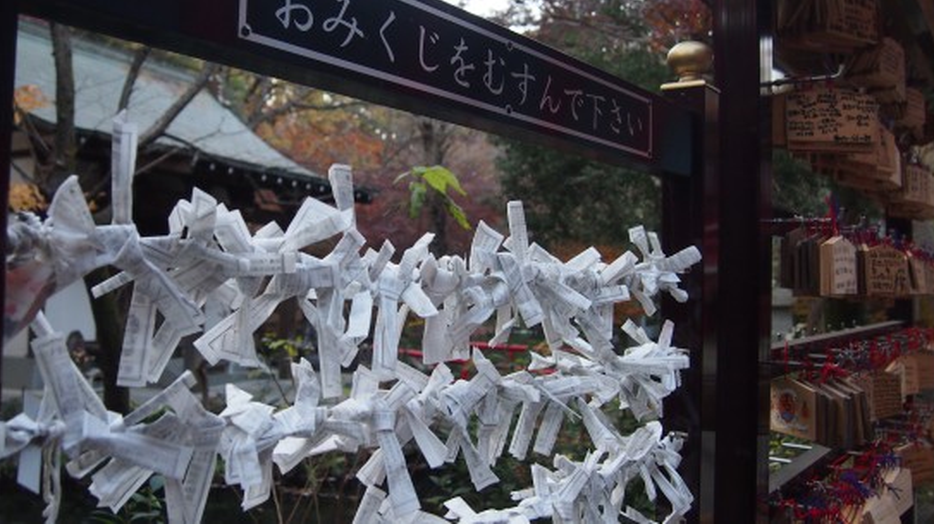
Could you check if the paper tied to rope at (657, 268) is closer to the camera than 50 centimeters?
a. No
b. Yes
a
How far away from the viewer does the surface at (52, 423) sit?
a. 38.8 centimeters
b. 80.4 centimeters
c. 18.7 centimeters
b
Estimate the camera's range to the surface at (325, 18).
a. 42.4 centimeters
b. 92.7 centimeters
b
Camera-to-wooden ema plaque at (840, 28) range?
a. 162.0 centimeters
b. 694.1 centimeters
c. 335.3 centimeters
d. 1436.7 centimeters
a
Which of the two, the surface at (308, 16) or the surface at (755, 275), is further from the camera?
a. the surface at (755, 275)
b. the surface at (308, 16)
a
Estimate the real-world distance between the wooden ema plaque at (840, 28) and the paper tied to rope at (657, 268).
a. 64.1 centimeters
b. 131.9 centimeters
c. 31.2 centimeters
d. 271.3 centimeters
a
